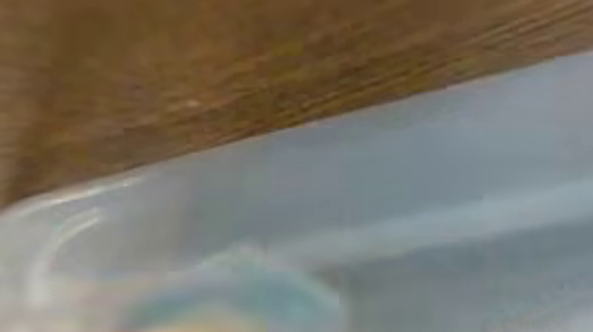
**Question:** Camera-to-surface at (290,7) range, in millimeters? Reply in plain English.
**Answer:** Depth: 133 millimeters.

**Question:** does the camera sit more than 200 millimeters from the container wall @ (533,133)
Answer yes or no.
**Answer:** no

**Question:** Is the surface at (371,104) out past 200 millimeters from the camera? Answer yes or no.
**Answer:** no

